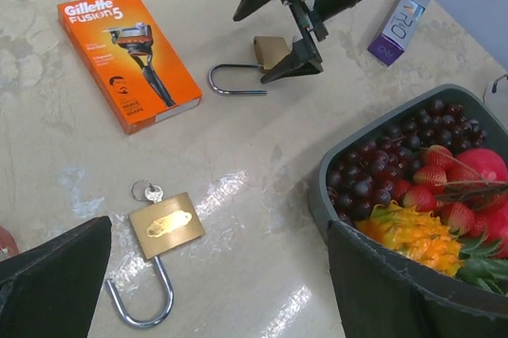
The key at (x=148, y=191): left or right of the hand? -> Left
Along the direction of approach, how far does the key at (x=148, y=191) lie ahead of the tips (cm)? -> 16.4 cm
